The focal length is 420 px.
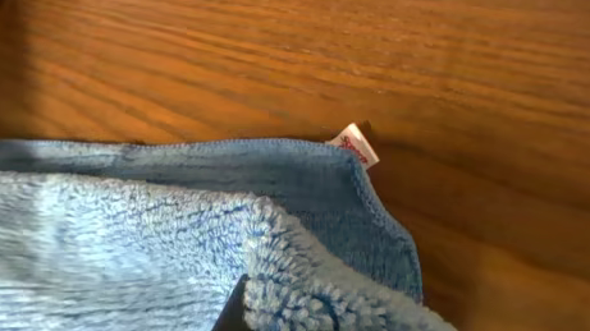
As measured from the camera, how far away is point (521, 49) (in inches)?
7.26

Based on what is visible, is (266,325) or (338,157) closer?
(266,325)

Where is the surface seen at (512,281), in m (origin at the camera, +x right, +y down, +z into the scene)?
(0.082, 0.044, 0.165)

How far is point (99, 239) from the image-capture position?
0.175 metres

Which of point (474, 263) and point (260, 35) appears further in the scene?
point (260, 35)

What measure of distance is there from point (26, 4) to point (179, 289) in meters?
0.246

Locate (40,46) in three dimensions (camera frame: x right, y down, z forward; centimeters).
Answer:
(-16.8, -7.9, 25.9)

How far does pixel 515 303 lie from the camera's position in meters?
0.163

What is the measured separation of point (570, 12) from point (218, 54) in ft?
0.539

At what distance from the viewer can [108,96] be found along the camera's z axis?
0.234m

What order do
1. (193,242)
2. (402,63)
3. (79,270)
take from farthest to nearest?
1. (402,63)
2. (79,270)
3. (193,242)

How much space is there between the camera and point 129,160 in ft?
0.695

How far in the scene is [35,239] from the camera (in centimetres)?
18.4

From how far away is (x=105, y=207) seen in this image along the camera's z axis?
17.6 centimetres

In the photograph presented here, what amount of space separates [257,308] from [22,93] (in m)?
0.256

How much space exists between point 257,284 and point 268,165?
11.1cm

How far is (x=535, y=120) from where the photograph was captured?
0.578 feet

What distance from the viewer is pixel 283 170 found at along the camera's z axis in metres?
0.190

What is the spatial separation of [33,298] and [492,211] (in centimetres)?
19.3

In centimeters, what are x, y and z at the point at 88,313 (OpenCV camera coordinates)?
(-8.4, 6.0, 16.3)

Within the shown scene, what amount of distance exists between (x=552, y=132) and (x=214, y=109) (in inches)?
5.99

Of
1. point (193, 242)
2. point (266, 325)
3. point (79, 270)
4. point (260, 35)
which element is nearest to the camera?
point (266, 325)

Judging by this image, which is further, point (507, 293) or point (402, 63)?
point (402, 63)
